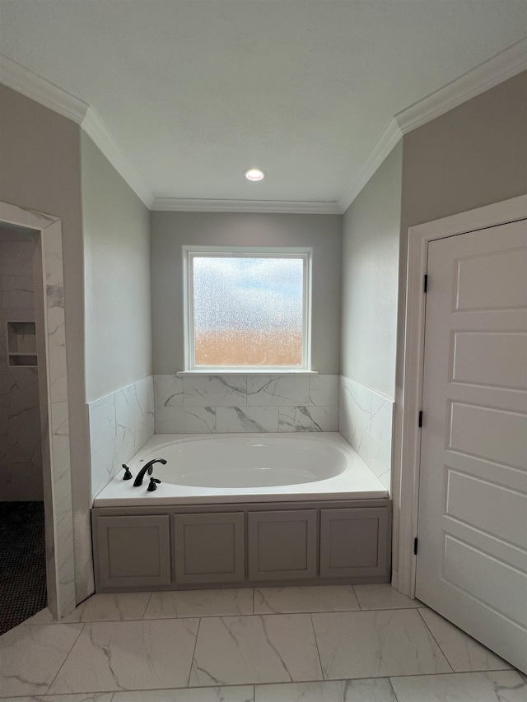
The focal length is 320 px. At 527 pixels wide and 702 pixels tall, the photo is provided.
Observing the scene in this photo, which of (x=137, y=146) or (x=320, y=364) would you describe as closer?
(x=137, y=146)

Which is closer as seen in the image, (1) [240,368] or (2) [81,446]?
(2) [81,446]

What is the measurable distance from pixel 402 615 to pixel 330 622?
0.39 meters

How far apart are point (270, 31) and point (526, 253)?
4.42 feet

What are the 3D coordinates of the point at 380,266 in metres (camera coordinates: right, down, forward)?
(0.75, -0.55, 2.08)

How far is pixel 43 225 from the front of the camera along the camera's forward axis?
157 cm

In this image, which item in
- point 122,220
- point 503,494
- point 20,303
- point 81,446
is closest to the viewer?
point 503,494

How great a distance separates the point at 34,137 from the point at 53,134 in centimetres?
9

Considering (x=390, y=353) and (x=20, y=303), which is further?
(x=20, y=303)

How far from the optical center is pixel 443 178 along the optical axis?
1614 mm

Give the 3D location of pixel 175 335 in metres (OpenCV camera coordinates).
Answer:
(-0.78, -0.14, 2.90)

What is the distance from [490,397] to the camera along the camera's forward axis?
58.9 inches

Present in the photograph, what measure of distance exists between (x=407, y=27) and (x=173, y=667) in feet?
9.16

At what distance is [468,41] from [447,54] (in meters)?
0.08

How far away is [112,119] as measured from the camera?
172 cm

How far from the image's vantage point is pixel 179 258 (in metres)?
2.85

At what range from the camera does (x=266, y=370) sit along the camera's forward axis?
2.99 metres

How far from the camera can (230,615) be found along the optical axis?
5.63 ft

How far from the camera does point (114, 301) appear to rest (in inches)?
81.9

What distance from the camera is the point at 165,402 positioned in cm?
291

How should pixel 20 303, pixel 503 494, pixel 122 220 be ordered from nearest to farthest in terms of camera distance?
pixel 503 494 < pixel 122 220 < pixel 20 303

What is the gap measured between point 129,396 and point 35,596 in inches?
47.7

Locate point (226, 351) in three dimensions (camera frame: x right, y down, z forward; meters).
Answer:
(-0.35, 0.01, 3.03)
